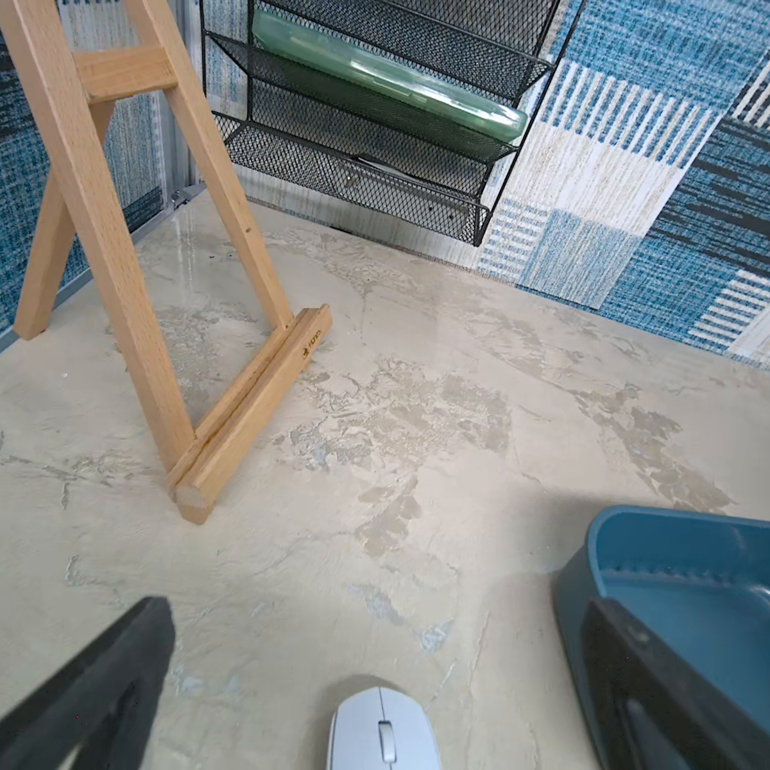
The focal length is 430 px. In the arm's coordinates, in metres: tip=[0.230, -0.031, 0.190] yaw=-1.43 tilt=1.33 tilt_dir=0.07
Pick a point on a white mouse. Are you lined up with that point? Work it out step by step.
White mouse: pixel (383, 736)
Going straight down, the gripper lands at: (287, 768)
Offset right in the picture ≈ 0.042 m
Offset up in the picture ≈ 0.009 m
Picture right, in the arm's axes = (cos(yaw), sin(yaw)) = (cos(-1.43), sin(-1.43)) = (0.140, -0.990)
Picture up, in the arm's axes = (-sin(yaw), cos(yaw)) = (0.990, 0.140)
Move = offset right × picture right + offset up × picture up = 0.042 × (0.140, -0.990) + 0.009 × (0.990, 0.140) = (0.015, -0.040) m
New position = tip + move = (0.230, -0.031) + (0.015, -0.040) = (0.245, -0.071) m
Length of the move = √(0.015² + (-0.040)²) = 0.043 m
Lined up (within 0.02 m)? 0.043 ≥ 0.02, so no
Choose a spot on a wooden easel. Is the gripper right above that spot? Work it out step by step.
Wooden easel: pixel (75, 86)
Going straight down, the gripper lands at: (287, 768)
Offset right in the picture ≈ -0.143 m
Offset up in the picture ≈ 0.177 m
Picture right, in the arm's axes = (cos(yaw), sin(yaw)) = (cos(-1.43), sin(-1.43)) = (0.140, -0.990)
Picture up, in the arm's axes = (-sin(yaw), cos(yaw)) = (0.990, 0.140)
Move = offset right × picture right + offset up × picture up = -0.143 × (0.140, -0.990) + 0.177 × (0.990, 0.140) = (0.155, 0.166) m
New position = tip + move = (0.230, -0.031) + (0.155, 0.166) = (0.385, 0.135) m
Length of the move = √(0.155² + 0.166²) = 0.227 m
Lined up (within 0.02 m)? 0.227 ≥ 0.02, so no
